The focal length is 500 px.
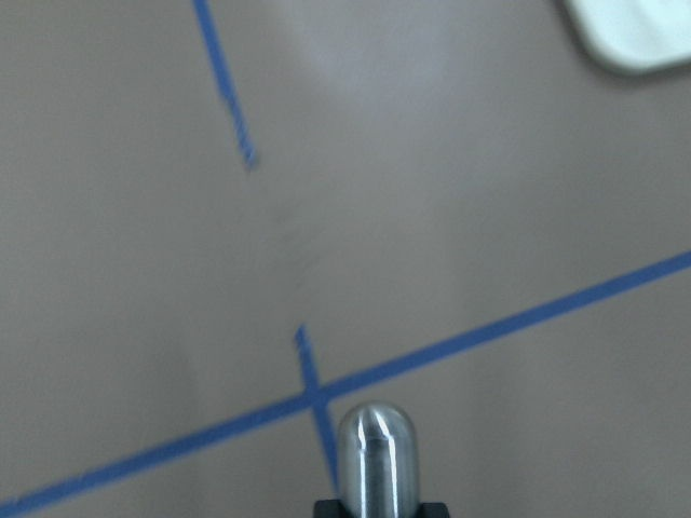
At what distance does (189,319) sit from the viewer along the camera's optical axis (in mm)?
279

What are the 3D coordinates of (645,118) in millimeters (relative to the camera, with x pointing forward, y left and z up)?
(326, -195, 94)

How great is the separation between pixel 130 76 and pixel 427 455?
28.7 cm

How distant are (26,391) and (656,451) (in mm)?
343

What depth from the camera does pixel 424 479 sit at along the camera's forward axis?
0.265m

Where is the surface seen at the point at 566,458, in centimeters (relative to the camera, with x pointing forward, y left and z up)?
(27.2, -11.9, -10.6)

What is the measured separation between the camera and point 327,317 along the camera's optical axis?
0.283m

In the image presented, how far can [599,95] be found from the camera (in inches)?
12.92

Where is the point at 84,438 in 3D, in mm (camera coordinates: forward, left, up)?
(262, 137, -92)

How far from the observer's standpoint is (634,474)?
271mm

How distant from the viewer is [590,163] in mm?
316

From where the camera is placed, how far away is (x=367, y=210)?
300 mm

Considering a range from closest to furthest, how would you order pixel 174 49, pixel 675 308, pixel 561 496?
pixel 561 496
pixel 675 308
pixel 174 49

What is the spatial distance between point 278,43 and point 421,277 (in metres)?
0.177

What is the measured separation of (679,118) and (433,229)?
18.5 cm

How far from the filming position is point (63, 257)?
284 mm

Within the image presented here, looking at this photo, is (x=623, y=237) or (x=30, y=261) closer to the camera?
(x=30, y=261)

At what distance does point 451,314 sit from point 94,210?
0.215 metres

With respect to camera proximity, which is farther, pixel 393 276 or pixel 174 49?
pixel 174 49

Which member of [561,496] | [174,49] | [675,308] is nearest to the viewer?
[561,496]

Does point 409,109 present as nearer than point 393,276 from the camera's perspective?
No

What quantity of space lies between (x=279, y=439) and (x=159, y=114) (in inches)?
8.08

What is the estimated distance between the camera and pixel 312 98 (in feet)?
1.037
